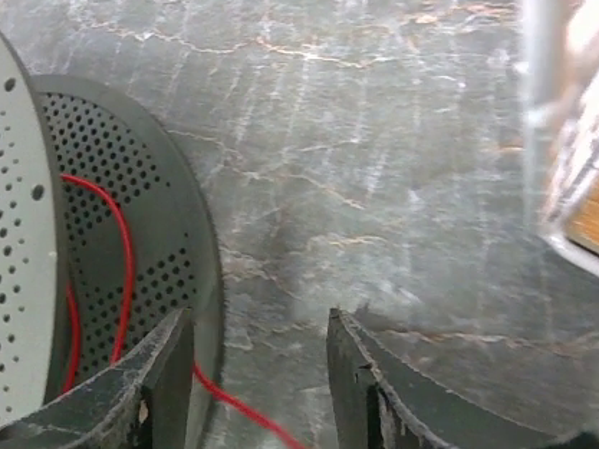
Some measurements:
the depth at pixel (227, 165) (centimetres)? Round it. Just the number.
18
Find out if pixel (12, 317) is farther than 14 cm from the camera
nope
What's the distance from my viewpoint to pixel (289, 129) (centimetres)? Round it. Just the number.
17
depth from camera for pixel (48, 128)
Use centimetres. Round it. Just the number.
12
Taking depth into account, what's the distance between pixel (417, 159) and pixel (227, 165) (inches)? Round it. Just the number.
2
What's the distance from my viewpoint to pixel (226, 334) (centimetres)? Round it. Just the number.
17
